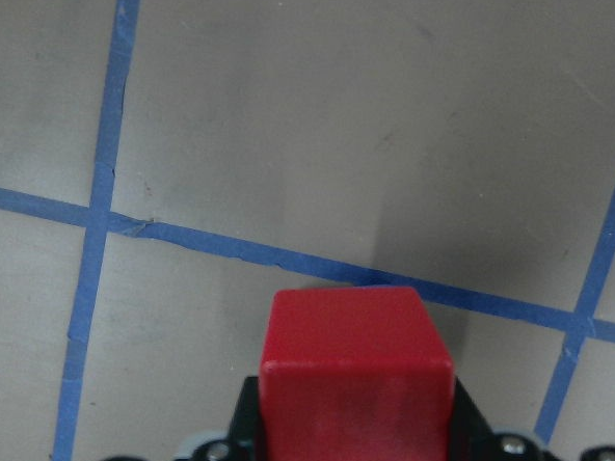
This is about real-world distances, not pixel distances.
pixel (485, 349)–pixel (233, 316) distance: 0.124 m
distance between the red block at pixel (356, 368) and pixel (45, 452): 0.211 m
